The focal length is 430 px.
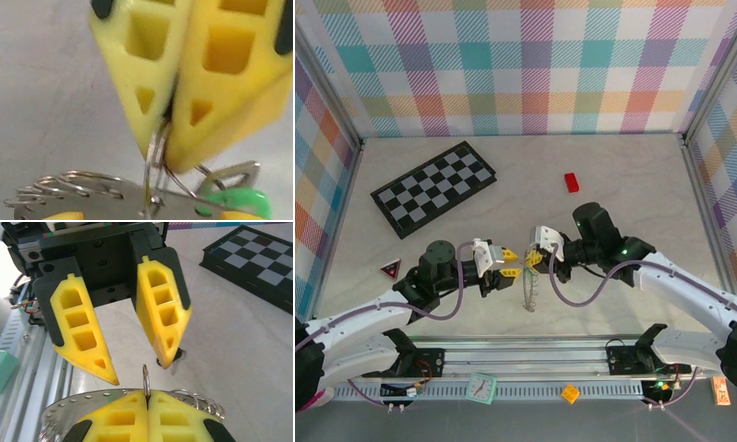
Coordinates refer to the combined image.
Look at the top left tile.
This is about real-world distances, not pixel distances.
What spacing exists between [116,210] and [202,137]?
0.102 ft

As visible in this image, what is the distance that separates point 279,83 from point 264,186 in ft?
0.826

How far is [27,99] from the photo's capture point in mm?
405

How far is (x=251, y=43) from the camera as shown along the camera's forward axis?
93mm

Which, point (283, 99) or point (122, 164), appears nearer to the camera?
point (283, 99)

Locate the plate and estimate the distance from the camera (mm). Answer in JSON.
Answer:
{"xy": [122, 217], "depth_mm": 110}

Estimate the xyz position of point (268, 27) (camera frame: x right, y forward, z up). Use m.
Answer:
(0.026, 0.090, 0.018)

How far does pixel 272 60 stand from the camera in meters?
0.090

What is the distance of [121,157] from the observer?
350mm

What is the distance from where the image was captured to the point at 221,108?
93 millimetres

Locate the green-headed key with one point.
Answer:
(241,202)

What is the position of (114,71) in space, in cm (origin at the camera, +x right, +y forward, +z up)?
(-0.8, 10.0, 0.9)

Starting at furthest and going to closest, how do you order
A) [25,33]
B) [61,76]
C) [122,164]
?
[25,33] → [61,76] → [122,164]

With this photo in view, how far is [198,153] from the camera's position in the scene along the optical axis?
100mm

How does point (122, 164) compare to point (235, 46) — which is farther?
point (122, 164)

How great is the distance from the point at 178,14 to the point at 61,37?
1.339 ft

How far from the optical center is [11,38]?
48.3 cm

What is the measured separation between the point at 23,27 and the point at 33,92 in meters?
0.127

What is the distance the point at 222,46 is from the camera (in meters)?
0.097
